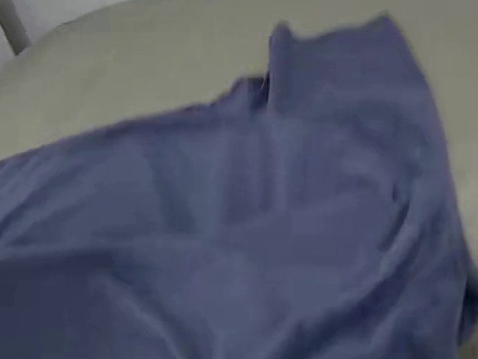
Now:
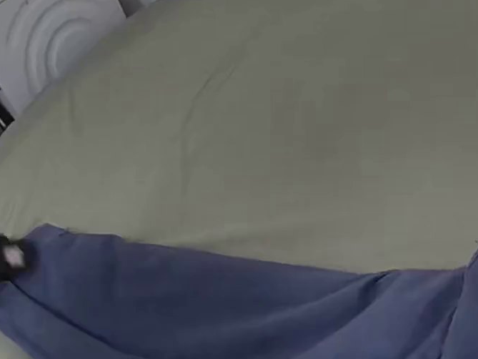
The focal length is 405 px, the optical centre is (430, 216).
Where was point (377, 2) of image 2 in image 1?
[215, 16]
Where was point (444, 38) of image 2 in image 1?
[258, 42]
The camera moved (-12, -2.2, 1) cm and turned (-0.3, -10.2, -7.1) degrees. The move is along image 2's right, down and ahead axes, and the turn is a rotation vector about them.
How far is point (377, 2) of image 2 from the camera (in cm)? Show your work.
Match in image 1: (215, 16)
Lens distortion: too large to triangulate
Estimated depth ≈ 58.5 cm
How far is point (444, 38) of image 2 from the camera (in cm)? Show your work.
Match in image 1: (258, 42)
Lens distortion: too large to triangulate
Estimated depth ≈ 46.1 cm
